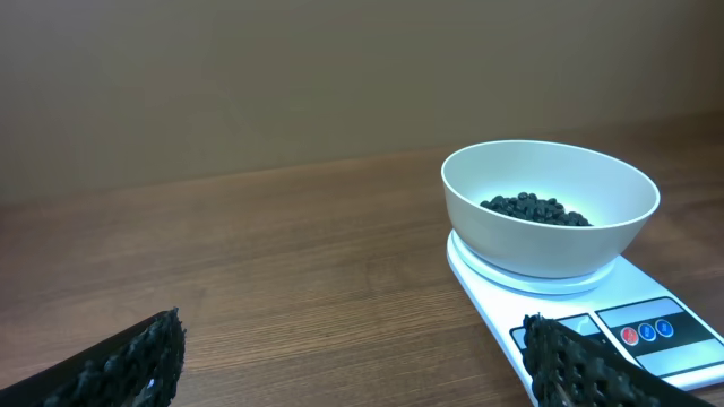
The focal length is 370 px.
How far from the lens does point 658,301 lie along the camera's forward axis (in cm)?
28.9

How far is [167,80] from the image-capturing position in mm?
522

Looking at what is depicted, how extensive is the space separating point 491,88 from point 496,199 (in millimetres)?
323

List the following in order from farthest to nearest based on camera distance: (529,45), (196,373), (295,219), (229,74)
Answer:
(529,45) → (229,74) → (295,219) → (196,373)

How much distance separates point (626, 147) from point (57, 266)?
82.5cm

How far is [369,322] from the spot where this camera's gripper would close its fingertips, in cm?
23.2

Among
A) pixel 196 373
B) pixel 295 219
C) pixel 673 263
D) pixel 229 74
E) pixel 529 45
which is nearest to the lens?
pixel 196 373

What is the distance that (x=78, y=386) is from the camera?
6.2cm

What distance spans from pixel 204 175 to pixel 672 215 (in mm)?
652

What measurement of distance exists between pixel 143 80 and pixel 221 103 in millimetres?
107

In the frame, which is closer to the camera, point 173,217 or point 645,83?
point 173,217

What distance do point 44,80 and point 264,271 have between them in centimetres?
42.1

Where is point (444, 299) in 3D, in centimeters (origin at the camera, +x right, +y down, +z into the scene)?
(7.3, 8.6, 33.6)

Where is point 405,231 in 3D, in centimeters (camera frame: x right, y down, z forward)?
(4.9, 3.1, 43.4)

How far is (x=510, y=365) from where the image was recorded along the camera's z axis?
0.274 m

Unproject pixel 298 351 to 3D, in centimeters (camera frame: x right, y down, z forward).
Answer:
(-5.3, 11.8, 29.5)

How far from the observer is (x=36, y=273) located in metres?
0.403

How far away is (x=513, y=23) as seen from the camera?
1.877 ft

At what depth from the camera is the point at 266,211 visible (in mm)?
491

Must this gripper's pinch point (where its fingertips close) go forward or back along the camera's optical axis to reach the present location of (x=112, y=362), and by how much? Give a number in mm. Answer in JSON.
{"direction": "back", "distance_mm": 26}

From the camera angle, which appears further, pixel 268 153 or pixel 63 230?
pixel 268 153

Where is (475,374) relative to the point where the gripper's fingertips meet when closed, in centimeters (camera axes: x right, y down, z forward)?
(8.3, 9.2, 17.3)

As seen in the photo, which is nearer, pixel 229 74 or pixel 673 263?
pixel 673 263

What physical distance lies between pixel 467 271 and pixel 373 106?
355 millimetres

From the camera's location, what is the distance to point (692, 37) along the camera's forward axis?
25.34 inches

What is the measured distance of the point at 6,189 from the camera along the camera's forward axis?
1.813ft

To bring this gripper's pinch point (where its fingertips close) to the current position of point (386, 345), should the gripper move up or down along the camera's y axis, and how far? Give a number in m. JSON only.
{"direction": "down", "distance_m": 0.080}
